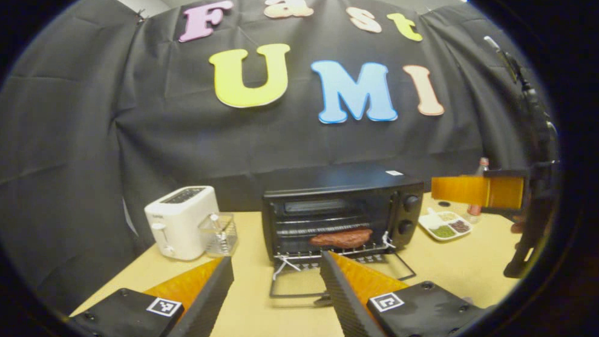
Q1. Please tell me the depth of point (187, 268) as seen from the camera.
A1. I'd estimate 38.0cm.

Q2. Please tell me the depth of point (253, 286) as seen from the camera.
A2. I'd estimate 34.1cm.

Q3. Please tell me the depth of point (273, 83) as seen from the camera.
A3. I'd estimate 71.6cm.

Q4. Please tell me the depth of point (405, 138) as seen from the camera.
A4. I'd estimate 77.6cm.

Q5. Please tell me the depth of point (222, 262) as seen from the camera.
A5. I'd estimate 12.1cm.

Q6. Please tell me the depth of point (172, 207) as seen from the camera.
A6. I'd estimate 38.7cm.

